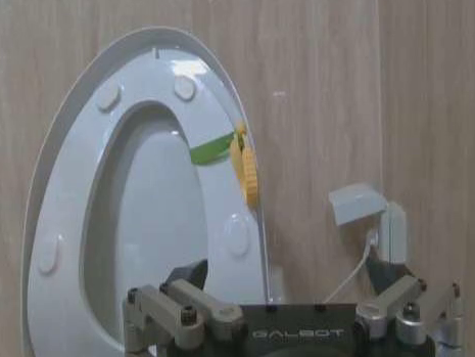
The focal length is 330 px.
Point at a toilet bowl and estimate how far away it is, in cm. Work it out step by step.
Pixel: (135, 201)
Edges: (26, 217), (262, 217)
Span in pixels = 262 - 26 = 236 px
Real span: about 38.0 cm
Distance = focal length * real span / span in pixels = 330 * 38.0 / 236 = 53.1 cm
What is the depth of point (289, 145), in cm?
84.7
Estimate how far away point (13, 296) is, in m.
0.847
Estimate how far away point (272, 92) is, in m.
0.837
